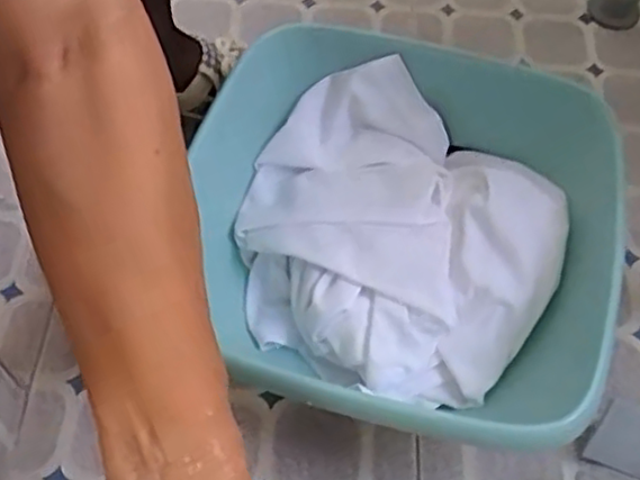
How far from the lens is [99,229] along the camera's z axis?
322 mm

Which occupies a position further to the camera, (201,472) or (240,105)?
(240,105)

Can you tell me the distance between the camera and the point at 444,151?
0.673 m

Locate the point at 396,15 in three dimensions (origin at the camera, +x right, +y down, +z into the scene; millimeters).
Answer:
(84, -247, 832)

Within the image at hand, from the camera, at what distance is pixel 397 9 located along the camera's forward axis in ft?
2.751

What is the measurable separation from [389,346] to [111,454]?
0.274m

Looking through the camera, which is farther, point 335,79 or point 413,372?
point 335,79

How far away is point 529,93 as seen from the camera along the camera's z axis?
0.635 meters

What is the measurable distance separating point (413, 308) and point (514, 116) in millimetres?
196

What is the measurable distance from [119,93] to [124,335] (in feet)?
0.340

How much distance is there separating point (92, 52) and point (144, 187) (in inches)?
2.43

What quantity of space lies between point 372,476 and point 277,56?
364 millimetres

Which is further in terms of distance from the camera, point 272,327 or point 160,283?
point 272,327

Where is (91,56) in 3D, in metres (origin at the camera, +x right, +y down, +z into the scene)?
(-0.098, -0.079, 0.323)

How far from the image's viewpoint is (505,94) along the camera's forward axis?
0.645 metres

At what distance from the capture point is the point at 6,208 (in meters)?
0.697

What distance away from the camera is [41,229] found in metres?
0.335

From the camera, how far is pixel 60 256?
1.074ft

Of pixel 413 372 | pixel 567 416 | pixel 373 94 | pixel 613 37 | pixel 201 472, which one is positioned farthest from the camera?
pixel 613 37

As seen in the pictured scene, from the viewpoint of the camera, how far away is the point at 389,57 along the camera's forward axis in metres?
0.656

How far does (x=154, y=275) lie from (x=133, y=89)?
8.2 centimetres

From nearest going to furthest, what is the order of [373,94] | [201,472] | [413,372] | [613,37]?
[201,472] → [413,372] → [373,94] → [613,37]

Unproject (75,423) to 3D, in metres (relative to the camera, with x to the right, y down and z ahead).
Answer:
(-0.185, 0.139, 0.571)
